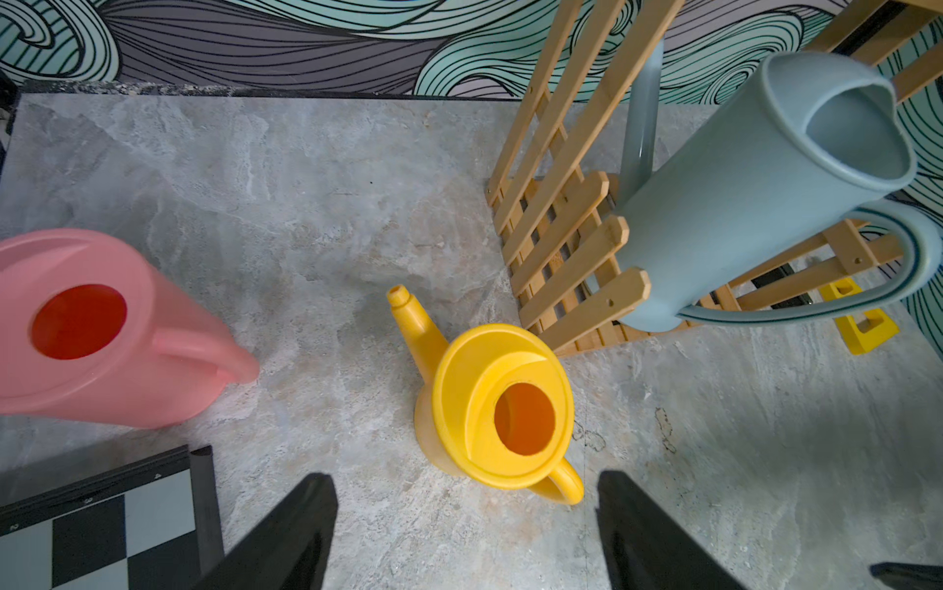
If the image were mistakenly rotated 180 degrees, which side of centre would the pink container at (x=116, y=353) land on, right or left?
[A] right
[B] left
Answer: A
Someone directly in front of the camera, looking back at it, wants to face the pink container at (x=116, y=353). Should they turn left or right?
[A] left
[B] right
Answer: B
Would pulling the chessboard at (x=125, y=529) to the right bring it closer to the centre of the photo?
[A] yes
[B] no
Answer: A
